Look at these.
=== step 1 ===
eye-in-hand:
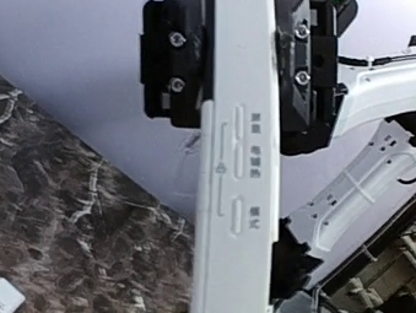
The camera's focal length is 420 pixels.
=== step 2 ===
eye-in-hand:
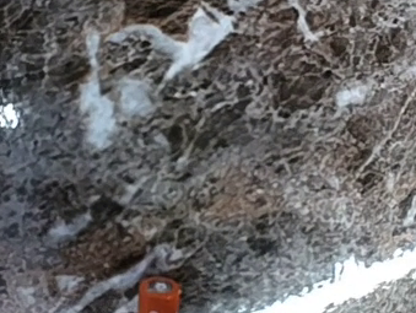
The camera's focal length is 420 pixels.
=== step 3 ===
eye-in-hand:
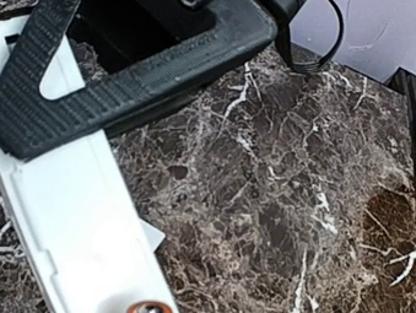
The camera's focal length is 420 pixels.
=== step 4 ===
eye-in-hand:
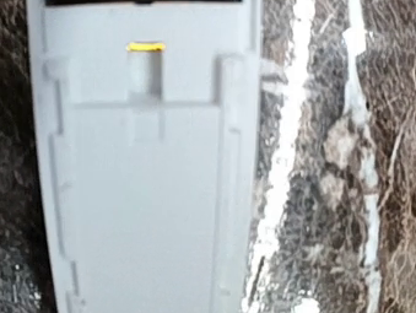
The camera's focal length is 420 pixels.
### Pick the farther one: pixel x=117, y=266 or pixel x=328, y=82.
pixel x=328, y=82

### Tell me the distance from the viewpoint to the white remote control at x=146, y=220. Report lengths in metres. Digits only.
0.054

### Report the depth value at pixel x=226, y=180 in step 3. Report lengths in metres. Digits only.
0.360

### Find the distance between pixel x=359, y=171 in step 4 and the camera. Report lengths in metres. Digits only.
0.127

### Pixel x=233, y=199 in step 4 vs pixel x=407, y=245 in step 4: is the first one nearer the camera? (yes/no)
yes

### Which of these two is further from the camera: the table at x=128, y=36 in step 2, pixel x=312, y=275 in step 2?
pixel x=312, y=275 in step 2

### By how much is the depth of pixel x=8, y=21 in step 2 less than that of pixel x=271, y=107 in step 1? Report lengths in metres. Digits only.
0.040

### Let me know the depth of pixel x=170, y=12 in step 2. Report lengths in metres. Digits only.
0.092

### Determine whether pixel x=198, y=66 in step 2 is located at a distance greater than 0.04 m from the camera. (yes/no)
yes

